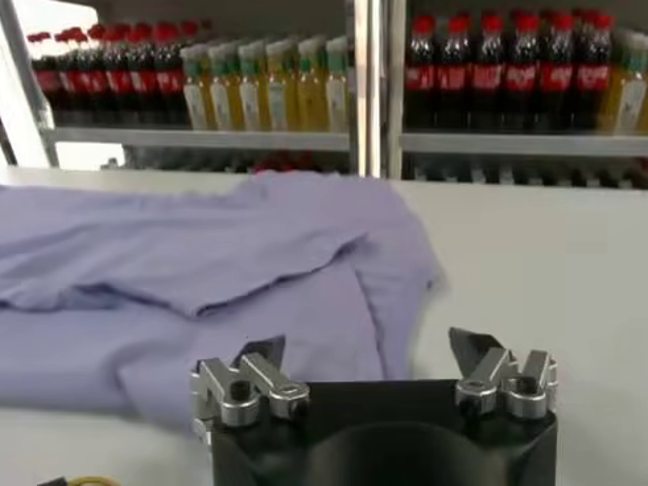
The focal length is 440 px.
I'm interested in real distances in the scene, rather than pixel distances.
Distance (the spot at pixel 626,264, the spot at pixel 614,184):
87.8 centimetres
the spot at pixel 614,184 or the spot at pixel 143,365 farther away:
the spot at pixel 614,184
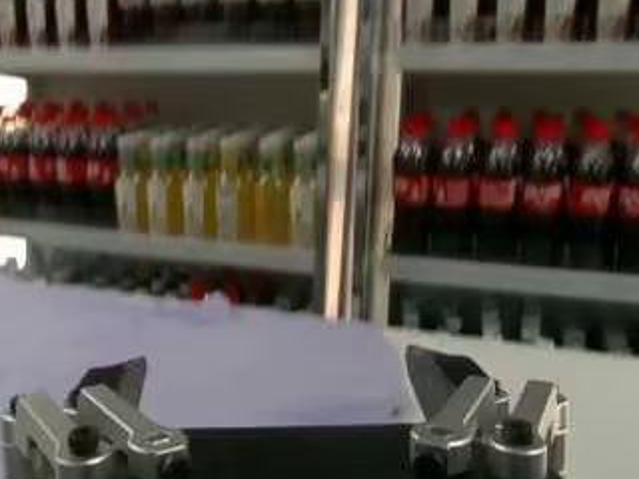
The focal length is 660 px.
Distance (the spot at pixel 268,208, the spot at pixel 626,442):
47.0 centimetres
the spot at pixel 268,208 or the spot at pixel 366,348 farther away:
the spot at pixel 268,208
